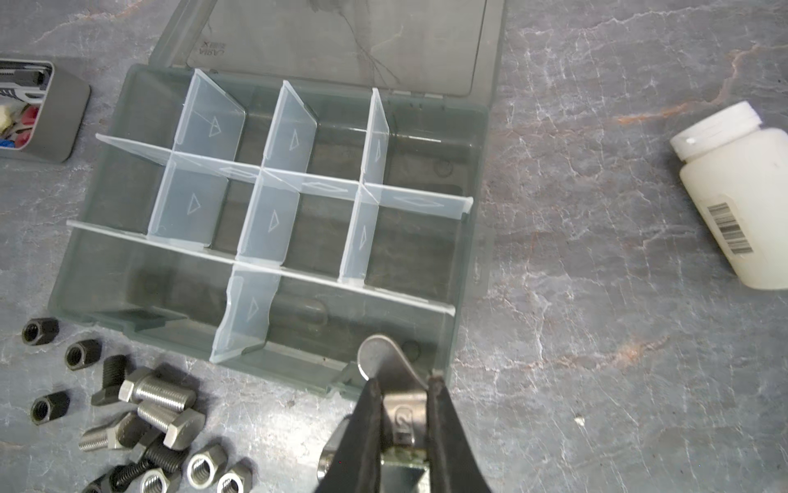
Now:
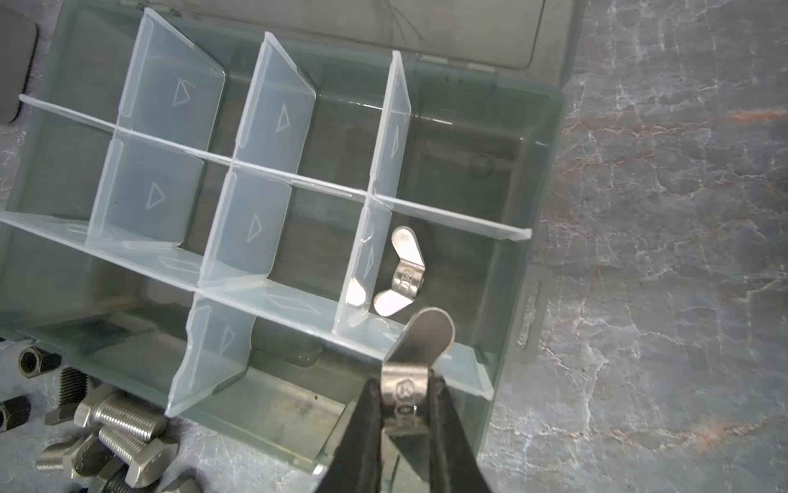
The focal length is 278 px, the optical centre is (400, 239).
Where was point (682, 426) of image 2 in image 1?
[610, 348]
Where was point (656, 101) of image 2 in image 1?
[564, 113]
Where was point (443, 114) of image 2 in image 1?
[413, 132]
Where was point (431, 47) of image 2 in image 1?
[401, 85]
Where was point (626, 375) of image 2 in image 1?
[565, 313]
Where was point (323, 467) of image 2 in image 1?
[334, 393]
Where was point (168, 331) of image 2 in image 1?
[196, 319]
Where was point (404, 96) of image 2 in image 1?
[382, 119]
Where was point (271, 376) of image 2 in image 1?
[285, 346]
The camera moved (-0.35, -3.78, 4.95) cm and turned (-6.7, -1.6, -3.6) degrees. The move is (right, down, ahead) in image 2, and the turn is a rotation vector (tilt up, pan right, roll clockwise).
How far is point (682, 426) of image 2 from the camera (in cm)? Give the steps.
Same point in image 1: (610, 348)
Lens distortion: small, but non-square pixels can throw off triangulation
Depth by eye ≈ 15.4 cm
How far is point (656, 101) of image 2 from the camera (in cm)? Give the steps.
Same point in image 1: (564, 113)
Lens distortion: small, but non-square pixels can throw off triangulation
Depth by eye ≈ 16.5 cm
